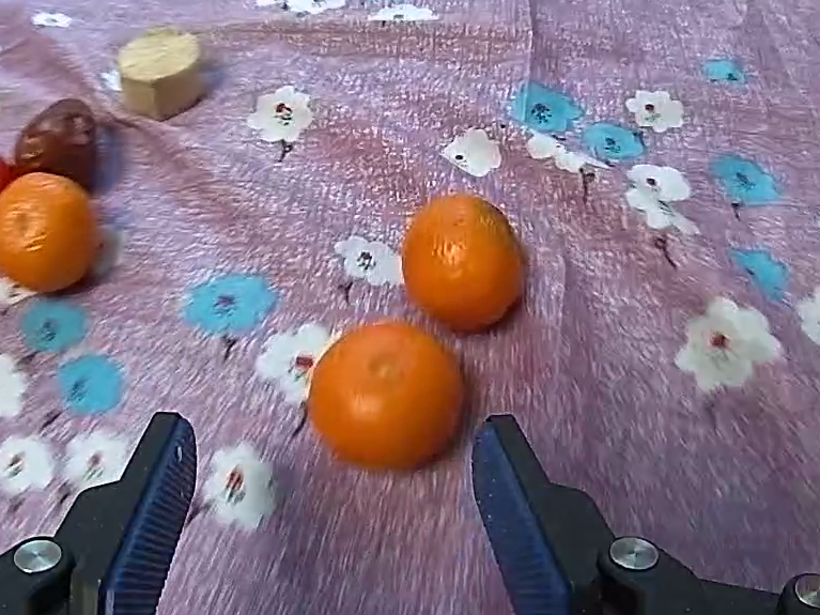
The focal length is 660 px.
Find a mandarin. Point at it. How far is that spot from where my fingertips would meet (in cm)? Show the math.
Where the fingertips would meet: at (334, 441), depth ≈ 12.9 cm
Mandarin: at (386, 394), depth ≈ 13.5 cm
Forward = object depth - fingertip depth = 13.5 - 12.9 = 0.6 cm
Right of the fingertips ≈ 1.1 cm
Down from the fingertips ≈ -0.9 cm
Straight-line distance = sqrt(forward^2 + right^2 + down^2) = sqrt(0.6^2 + 1.1^2 + (-0.9)^2) = 1.5 cm
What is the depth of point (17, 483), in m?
0.155
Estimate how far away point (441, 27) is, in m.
0.243
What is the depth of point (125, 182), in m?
0.219
